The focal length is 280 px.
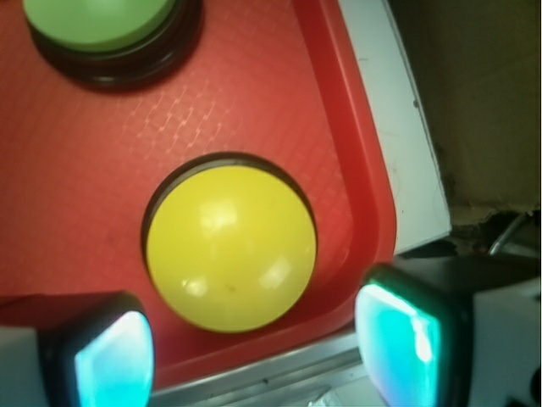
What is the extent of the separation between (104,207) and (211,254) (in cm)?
6.7

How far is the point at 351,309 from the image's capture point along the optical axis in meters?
0.142

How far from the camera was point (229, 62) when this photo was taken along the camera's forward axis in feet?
0.468

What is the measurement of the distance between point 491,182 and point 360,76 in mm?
91

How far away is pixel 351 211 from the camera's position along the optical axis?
15.4 cm

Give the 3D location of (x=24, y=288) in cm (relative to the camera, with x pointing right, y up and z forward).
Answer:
(-11.9, -4.2, 13.3)

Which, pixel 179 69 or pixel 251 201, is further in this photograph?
pixel 179 69

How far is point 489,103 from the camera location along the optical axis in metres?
0.129

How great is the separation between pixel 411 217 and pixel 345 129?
0.218 ft

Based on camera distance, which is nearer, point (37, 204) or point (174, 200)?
point (174, 200)

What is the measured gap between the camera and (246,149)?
14.5 cm

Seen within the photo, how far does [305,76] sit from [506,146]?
0.108 meters

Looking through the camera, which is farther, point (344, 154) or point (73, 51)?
point (344, 154)

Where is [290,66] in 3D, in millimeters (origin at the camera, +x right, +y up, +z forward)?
(18, 75, 147)

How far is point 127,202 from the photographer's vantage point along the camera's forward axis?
0.454 feet

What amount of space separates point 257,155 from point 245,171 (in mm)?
37

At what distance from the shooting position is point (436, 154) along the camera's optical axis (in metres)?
0.162

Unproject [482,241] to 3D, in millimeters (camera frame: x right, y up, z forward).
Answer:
(123, -18, 144)

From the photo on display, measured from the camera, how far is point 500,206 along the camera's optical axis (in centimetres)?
13.8

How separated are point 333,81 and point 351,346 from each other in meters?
0.137

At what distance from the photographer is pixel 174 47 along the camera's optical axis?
127 millimetres
